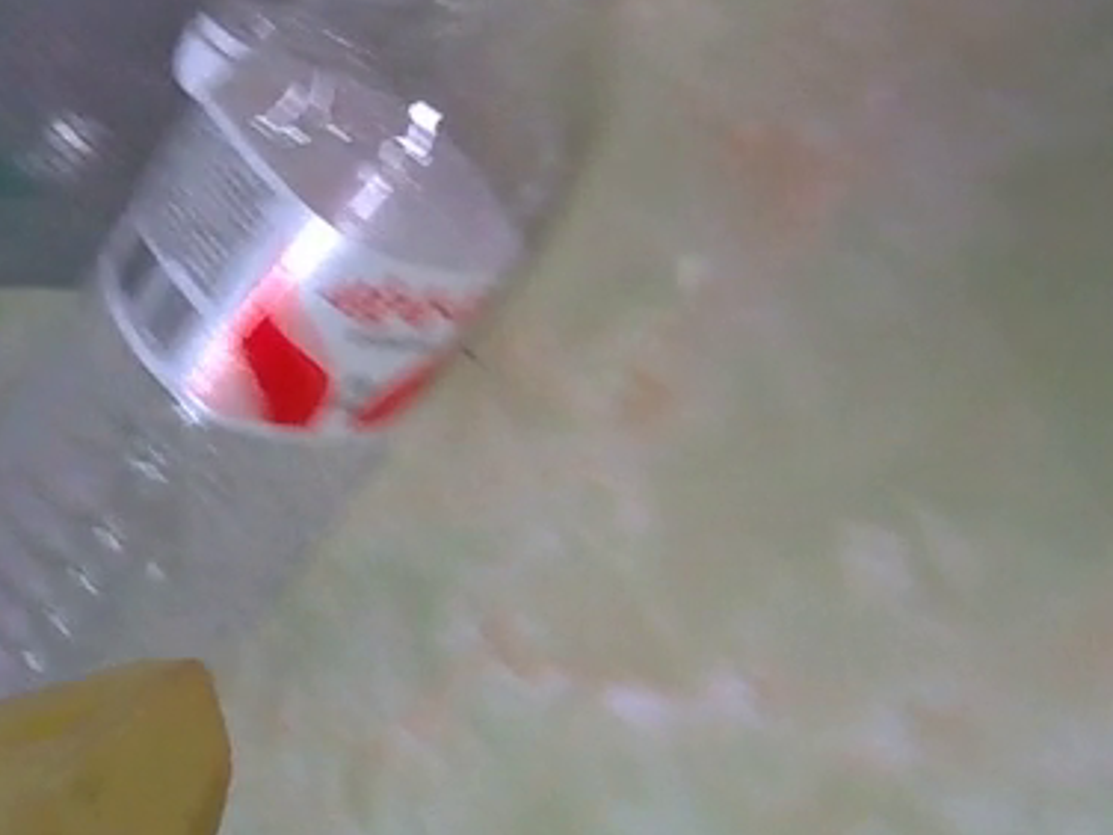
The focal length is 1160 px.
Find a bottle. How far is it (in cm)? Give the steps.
Position in the image: (359, 188)
Edge pixels: (148, 169), (433, 377)
Size in the image = √((433 − 148)² + (377 − 169)²) = 353 px
True size ≈ 6.9 cm
Distance = focal length × true size / size in the image = 1160 × 6.9 / 353 = 22.7 cm
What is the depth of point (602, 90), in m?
0.238
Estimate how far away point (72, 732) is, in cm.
7.7
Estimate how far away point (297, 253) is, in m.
0.207
